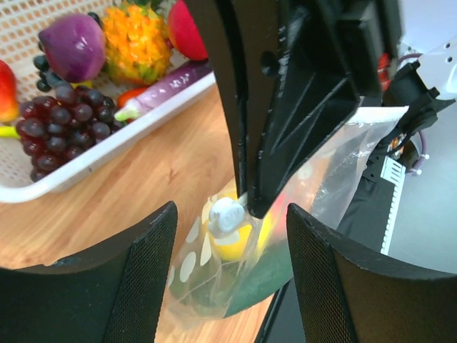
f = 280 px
If the hand keeps moving straight where it points, how far until the fingertips are level with the pineapple? Reply in plain English. Answer: The axial distance from the jaws to the pineapple is 26.4 cm.
If the hand keeps moving straight where it points, how far until the fingertips are level with the white basket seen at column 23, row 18? Reply in plain English. Answer: The axial distance from the jaws to the white basket is 31.0 cm.
Side of the white basket with respect to the end effector: left or right? Reply in plain English. Answer: Aligning the TCP with the white basket requires a shift to the left.
Relative to where the hand is now, is the pineapple left or right? Reply in plain English. Answer: Relative to the gripper, the pineapple is on the left.
